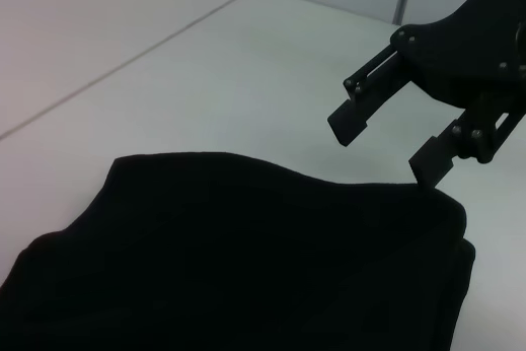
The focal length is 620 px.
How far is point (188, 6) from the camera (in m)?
0.73
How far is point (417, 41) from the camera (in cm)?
33.9
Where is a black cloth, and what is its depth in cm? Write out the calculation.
Pixel: (204, 258)
Edge pixels: (18, 258), (472, 259)
Apparent size = √((472 - 18)² + (259 - 258)²) = 454 px
Actual size ≈ 27.0 cm
Depth = focal length · actual size / apparent size = 620 · 27.0 / 454 = 36.9 cm
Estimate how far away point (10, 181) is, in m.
0.40
